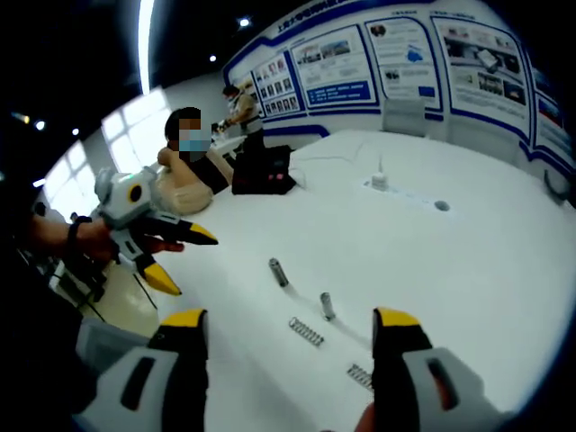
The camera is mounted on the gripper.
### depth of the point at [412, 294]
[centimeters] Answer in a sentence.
I'd estimate 21cm.

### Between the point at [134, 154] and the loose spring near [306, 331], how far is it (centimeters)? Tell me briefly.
452cm or so.

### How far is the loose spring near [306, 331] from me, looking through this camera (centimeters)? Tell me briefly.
22cm or so.

